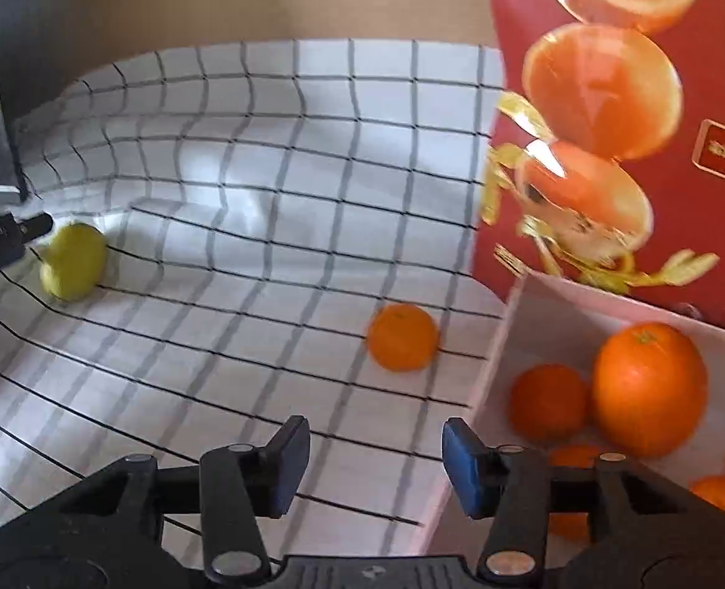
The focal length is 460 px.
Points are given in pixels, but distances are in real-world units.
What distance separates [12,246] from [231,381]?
175 mm

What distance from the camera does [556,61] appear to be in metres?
0.202

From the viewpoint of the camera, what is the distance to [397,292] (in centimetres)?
33.5

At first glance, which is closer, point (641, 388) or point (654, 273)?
point (641, 388)

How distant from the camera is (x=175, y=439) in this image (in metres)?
0.252

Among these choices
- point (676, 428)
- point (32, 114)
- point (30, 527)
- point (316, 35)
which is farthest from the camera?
point (32, 114)

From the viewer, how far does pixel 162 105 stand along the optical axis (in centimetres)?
38.0

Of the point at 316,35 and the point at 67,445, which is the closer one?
the point at 67,445

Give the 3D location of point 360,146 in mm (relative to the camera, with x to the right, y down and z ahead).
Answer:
(-2, -116, 353)

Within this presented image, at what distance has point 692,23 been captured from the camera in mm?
145

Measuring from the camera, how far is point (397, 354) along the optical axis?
0.270 metres

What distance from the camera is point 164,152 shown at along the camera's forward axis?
353mm

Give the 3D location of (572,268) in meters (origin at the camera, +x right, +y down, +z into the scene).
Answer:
(0.124, -0.017, 0.255)

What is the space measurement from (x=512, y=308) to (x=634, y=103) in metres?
0.123

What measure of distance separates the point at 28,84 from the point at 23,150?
89 mm

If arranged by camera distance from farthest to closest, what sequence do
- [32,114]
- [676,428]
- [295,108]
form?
[32,114], [295,108], [676,428]

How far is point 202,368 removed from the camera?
29.2 centimetres

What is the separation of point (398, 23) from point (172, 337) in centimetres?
27.7

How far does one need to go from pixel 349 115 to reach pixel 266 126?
0.069 metres

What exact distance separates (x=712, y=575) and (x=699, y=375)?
0.590ft

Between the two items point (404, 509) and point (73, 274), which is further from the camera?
point (73, 274)

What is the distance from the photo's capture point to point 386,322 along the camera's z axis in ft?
0.892

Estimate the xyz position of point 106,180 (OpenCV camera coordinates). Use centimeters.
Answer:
(-24.6, -11.2, 38.8)
